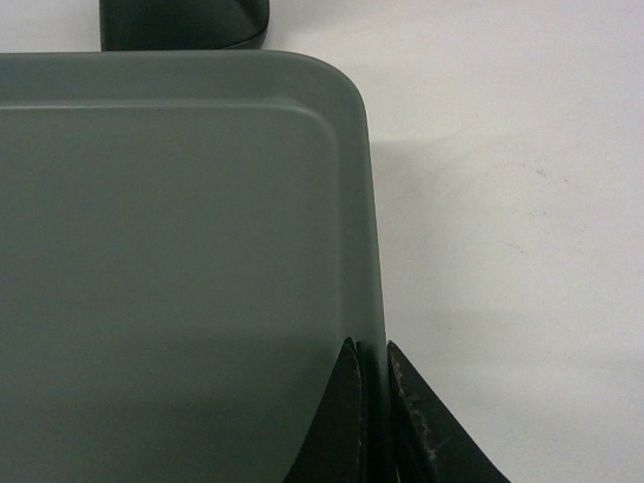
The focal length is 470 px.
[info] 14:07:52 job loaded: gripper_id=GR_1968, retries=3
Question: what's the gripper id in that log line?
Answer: GR_1968

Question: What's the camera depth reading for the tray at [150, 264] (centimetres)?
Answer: Depth: 12.3 cm.

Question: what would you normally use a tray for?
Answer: holding or carrying things

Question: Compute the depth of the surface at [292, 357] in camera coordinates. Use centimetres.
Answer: It's about 10.9 cm away.

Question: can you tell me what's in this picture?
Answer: a close-up of a grey-green tray with a rounded corner on a whitish surface, with dark gripper fingers at its edge and a dark object behind it.

